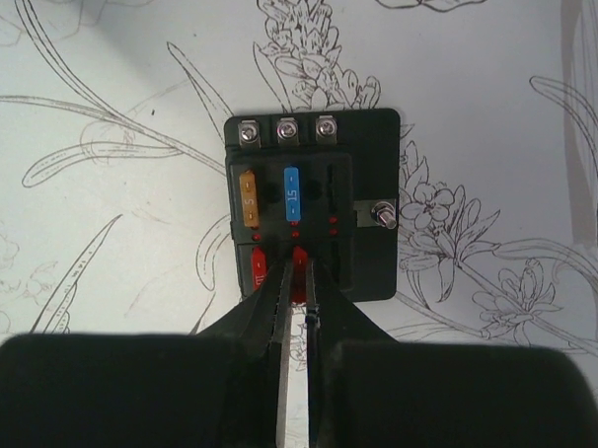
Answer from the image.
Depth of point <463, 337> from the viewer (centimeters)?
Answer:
19.4 centimeters
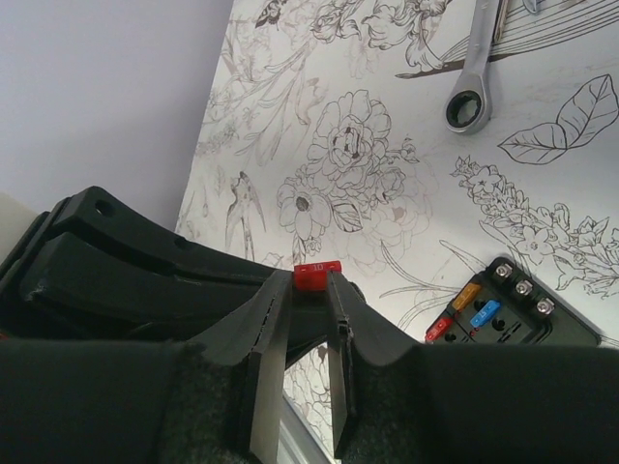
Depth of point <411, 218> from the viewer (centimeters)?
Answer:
30.2 centimeters
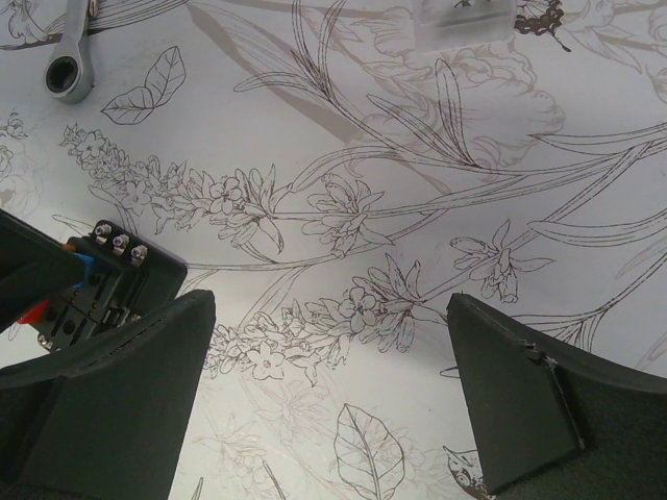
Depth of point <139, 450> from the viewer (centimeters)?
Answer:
9.1 centimeters
